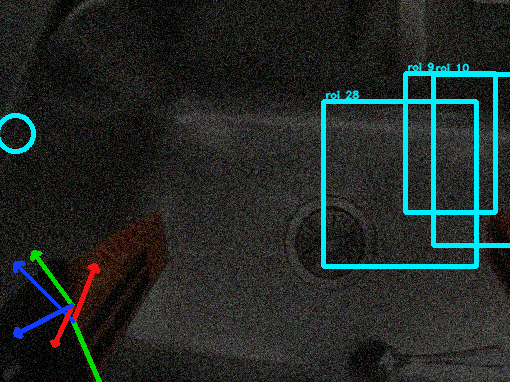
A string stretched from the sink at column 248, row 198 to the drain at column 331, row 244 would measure 122 millimetres.
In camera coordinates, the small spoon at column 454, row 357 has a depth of 452 millimetres.
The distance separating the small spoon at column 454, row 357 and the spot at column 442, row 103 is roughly 293 millimetres.
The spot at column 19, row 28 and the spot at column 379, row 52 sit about 384 millimetres from each other.
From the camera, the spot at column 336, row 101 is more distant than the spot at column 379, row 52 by 370 millimetres.
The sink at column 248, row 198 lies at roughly 545 millimetres from the camera.
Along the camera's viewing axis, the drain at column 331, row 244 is 521 millimetres out.
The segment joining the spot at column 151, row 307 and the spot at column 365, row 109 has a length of 359 millimetres.
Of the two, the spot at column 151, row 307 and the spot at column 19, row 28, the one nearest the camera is the spot at column 19, row 28.
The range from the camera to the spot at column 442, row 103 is 478 millimetres.
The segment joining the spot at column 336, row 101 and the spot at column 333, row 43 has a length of 111 millimetres.
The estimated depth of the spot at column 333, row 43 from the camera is 414 millimetres.
